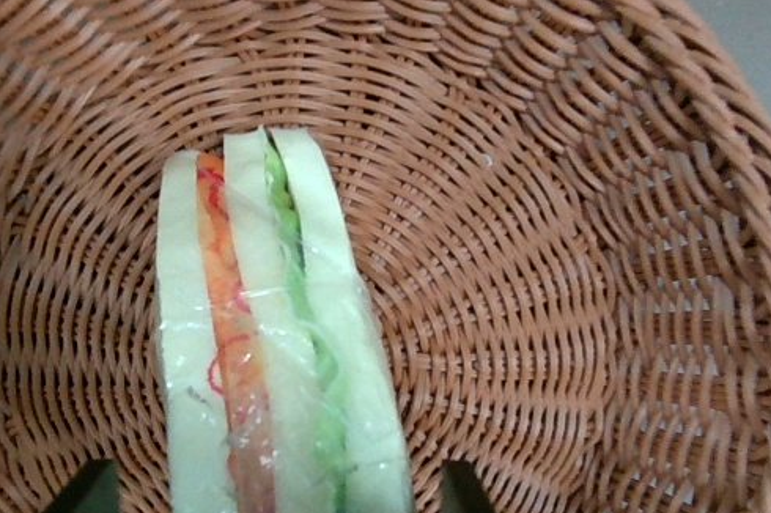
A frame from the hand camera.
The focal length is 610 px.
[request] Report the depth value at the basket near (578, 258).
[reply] 20.4 cm
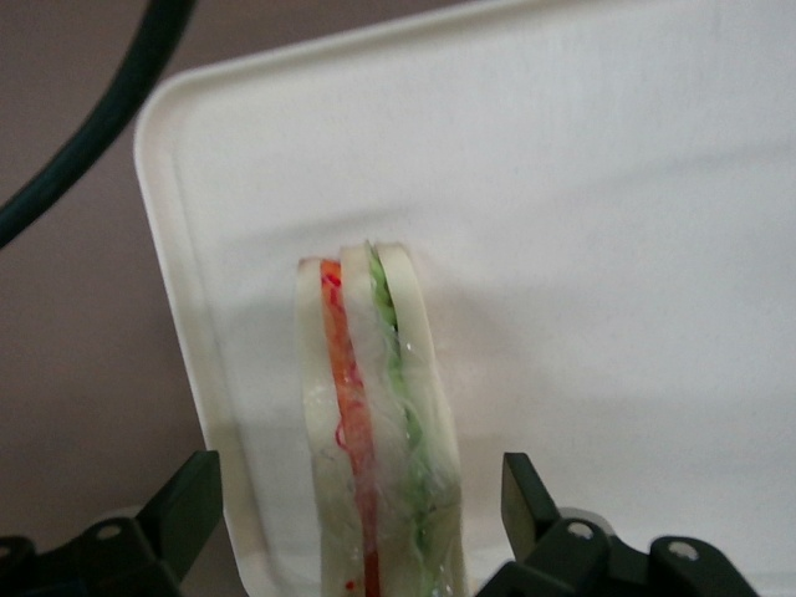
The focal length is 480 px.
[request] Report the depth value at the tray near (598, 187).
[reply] 19.1 cm
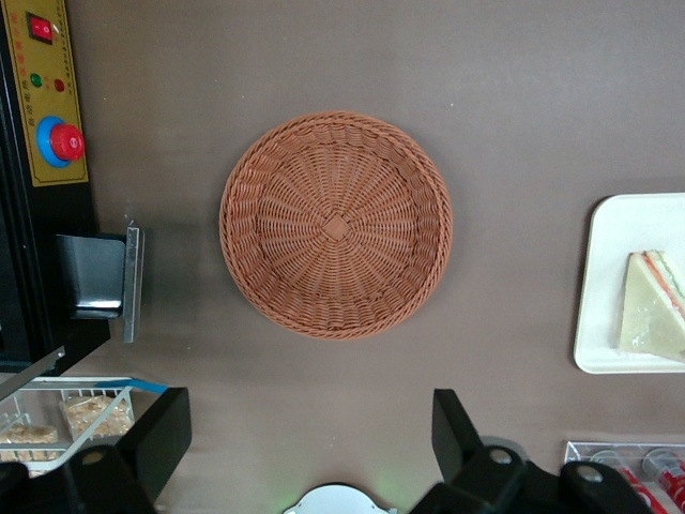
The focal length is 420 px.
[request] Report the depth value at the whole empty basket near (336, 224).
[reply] 56.2 cm
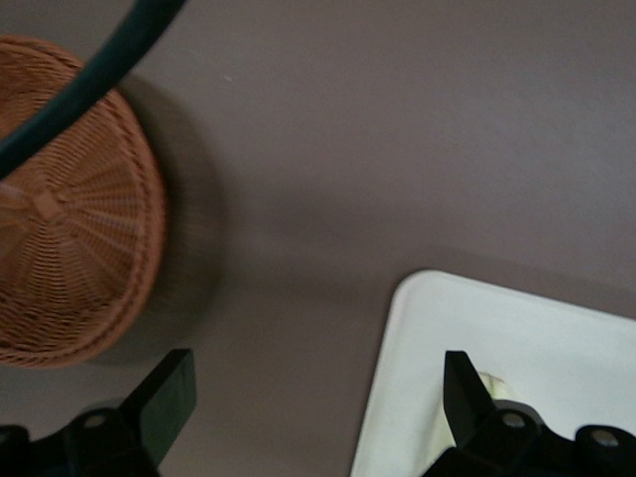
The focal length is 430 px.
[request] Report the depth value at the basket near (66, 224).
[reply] 40.9 cm
